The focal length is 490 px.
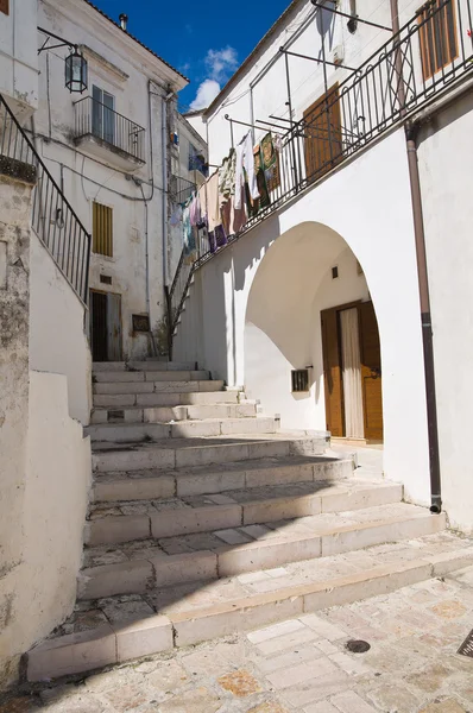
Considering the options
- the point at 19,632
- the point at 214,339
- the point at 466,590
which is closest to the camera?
the point at 19,632

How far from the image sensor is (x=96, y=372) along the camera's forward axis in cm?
901

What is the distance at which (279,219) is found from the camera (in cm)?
811

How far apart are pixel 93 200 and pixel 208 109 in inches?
160

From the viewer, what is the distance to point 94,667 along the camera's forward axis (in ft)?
9.60

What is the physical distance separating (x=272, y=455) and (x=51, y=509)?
150 inches

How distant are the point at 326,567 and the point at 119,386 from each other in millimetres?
5222

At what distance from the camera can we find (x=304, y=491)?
5.38m

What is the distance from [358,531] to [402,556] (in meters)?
0.43

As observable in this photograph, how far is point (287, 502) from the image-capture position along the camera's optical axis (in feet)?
16.2

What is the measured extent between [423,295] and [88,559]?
13.6 feet

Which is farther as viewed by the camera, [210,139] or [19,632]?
[210,139]

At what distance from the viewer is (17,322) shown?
277 cm

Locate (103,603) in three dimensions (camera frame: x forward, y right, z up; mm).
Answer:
(3461, -934, -1737)

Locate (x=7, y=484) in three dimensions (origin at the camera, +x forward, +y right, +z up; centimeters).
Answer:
(267, -124, -69)

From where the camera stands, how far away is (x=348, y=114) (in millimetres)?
7770

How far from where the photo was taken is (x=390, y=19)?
23.4 feet

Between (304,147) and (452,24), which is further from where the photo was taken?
(304,147)

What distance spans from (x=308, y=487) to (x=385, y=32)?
6.53 meters

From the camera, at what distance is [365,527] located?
466cm

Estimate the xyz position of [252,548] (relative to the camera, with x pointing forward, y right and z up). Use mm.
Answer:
(4109, 134, -1605)

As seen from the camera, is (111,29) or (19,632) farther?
(111,29)

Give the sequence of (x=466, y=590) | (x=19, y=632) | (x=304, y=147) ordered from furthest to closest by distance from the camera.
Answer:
(x=304, y=147) → (x=466, y=590) → (x=19, y=632)
